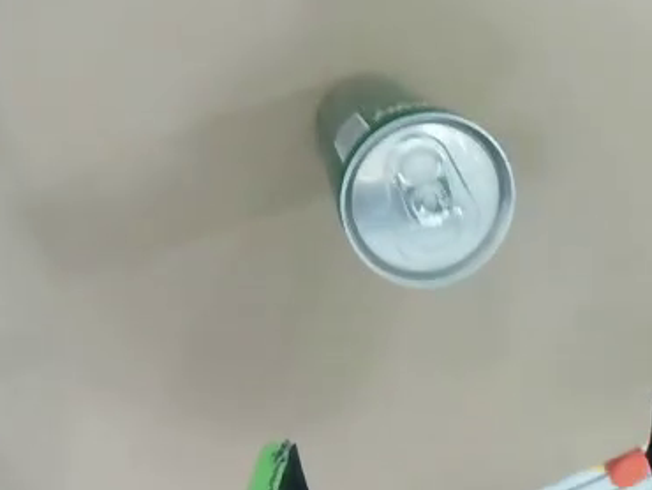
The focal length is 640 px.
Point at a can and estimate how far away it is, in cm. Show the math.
Location: (420, 177)
Edges: (365, 260), (443, 110)
Size in pixels = √((443 - 365)² + (260 - 110)²) = 169 px
Actual size ≈ 4.9 cm
Distance = focal length × actual size / size in pixels = 640 × 4.9 / 169 = 18.6 cm
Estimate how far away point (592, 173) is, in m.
0.33
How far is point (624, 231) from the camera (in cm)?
35.1
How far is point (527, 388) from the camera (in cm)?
37.9
